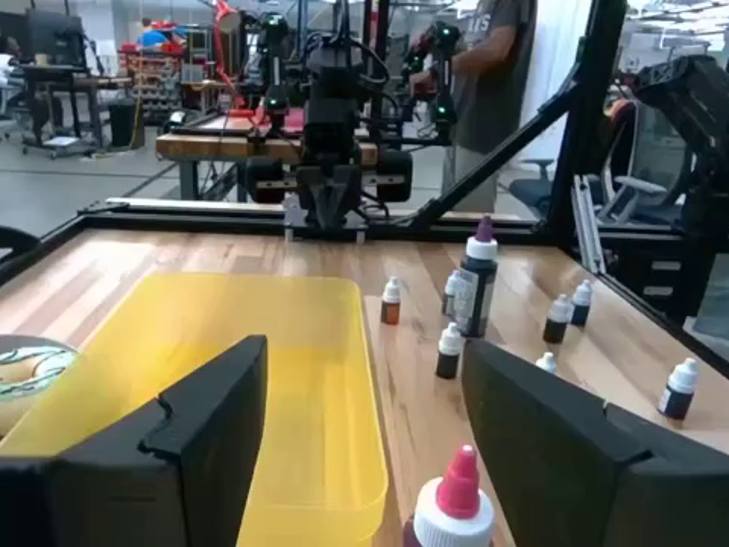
If the yellow tray at (186,313) were pushed directly toward the centre of the photo, which way would it move in the image, right or left? Answer: Right.
Discarding the one that sits lower in the picture, which of the white cap at (682,380) or the pink-capped bottle at (450,523) is kept? Answer: The white cap.
If a function returns true when its first argument is farther from the camera, does `check(the pink-capped bottle at (450,523), the white cap at (682,380))` return true? Answer: No.
To keep clear of the white cap at (682,380), which way should the gripper head, right or left, from the camera's view? Answer: Left.
In the camera view, does sliding the white cap at (682,380) away from the pink-capped bottle at (450,523) mean moving it right or left? Answer: Right.
